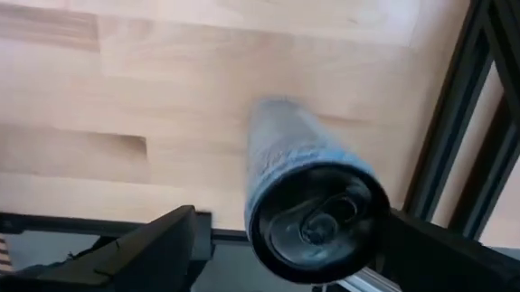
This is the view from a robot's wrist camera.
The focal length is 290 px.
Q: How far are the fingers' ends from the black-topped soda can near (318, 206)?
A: roughly 0.5 inches
